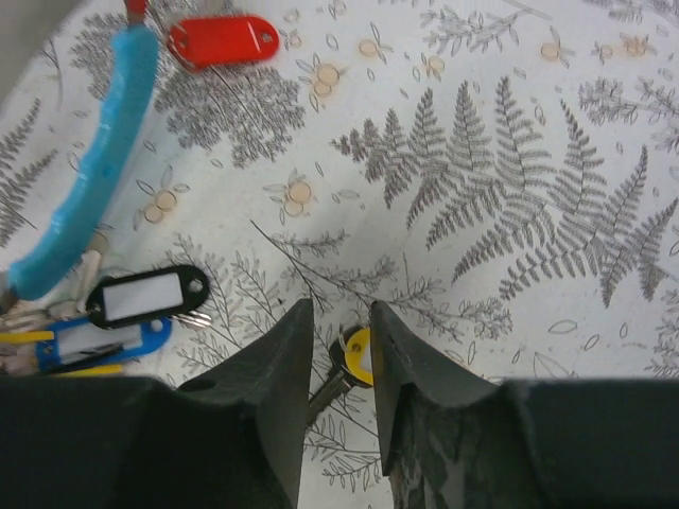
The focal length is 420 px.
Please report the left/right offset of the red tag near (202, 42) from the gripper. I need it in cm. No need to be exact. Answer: 6 centimetres to the left, roughly.
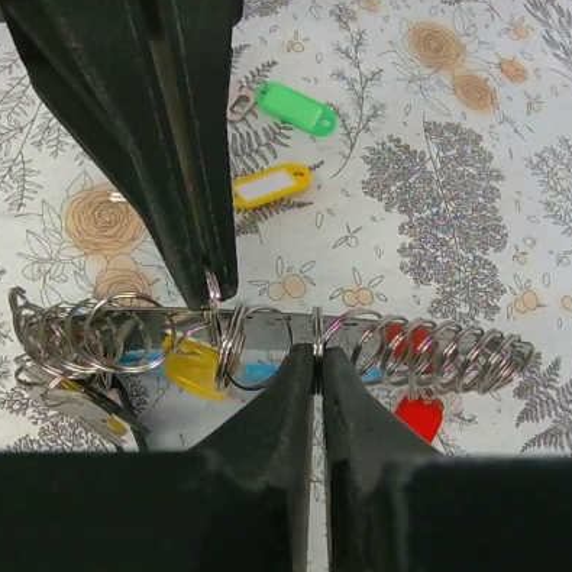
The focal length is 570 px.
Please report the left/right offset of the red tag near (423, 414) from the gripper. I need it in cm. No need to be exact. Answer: 5 centimetres to the right, roughly.
